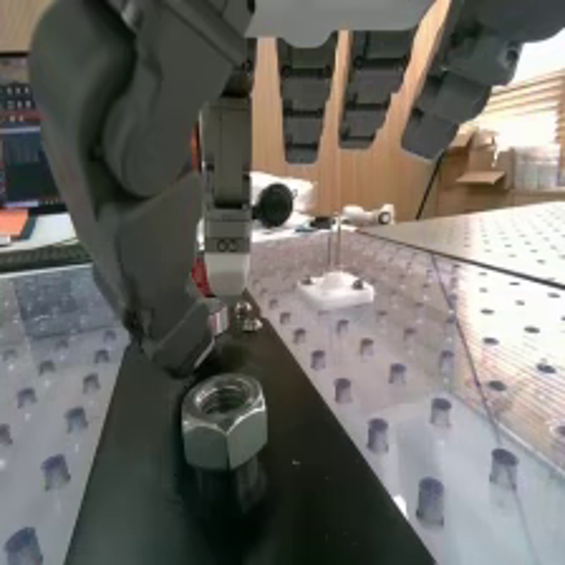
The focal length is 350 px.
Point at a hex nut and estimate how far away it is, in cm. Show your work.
Pixel: (228, 442)
Edges: (182, 422), (266, 422)
Size in pixels = 266 - 182 = 84 px
True size ≈ 1.8 cm
Distance from the camera = focal length · true size / size in pixels = 350 · 1.8 / 84 = 7.5 cm
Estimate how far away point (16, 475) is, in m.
0.10
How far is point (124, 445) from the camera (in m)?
0.10
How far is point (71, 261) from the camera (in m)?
0.77
